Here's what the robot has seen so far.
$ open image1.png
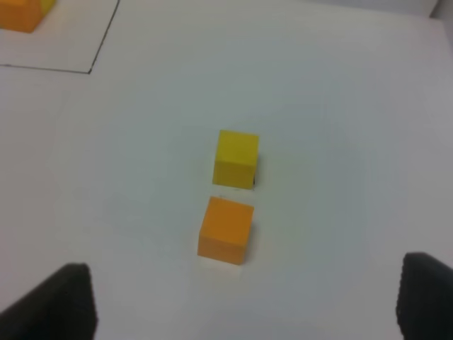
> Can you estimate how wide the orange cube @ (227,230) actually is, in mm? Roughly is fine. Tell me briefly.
In reality, the orange cube @ (227,230) is 41 mm wide.
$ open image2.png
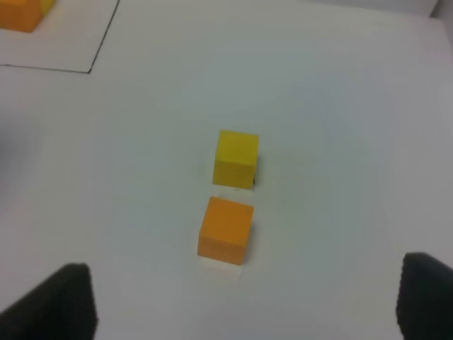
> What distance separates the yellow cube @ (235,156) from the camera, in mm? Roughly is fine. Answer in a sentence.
Judging by eye, the yellow cube @ (235,156) is 412 mm from the camera.
